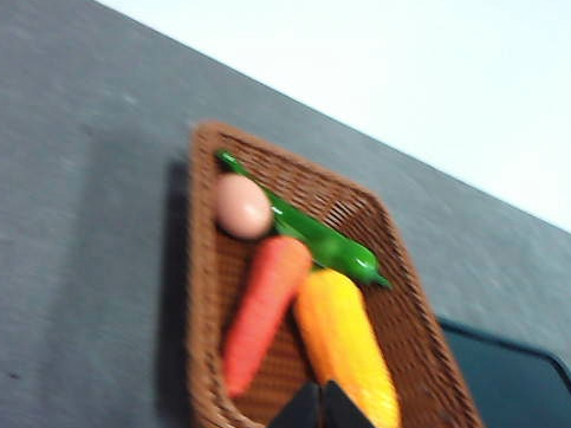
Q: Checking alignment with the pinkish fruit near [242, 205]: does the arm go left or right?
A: For the pinkish fruit near [242, 205], it's left.
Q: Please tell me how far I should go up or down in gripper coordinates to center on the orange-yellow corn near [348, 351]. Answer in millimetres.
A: The up/down offset of the orange-yellow corn near [348, 351] from the tool axis, in the gripper frame, is 102 mm down.
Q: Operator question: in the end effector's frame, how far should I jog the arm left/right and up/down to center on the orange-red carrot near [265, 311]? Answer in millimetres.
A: To center the orange-red carrot near [265, 311] on the tool axis, the gripper moves 37 mm left and 78 mm down.
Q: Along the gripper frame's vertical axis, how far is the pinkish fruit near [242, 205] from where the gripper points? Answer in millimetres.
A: In the tool frame, the vertical correction needed to align with the pinkish fruit near [242, 205] is 30 mm down.
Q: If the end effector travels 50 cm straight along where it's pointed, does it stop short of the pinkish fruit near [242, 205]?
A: no
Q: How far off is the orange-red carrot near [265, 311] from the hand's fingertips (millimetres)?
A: The fingertips are 228 mm from the orange-red carrot near [265, 311].
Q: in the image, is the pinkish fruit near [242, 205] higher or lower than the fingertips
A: The pinkish fruit near [242, 205] is higher in the image.
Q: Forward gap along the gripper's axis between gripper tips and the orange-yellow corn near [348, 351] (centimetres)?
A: Around 20.1 cm forward.
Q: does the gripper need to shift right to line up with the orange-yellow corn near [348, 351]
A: yes
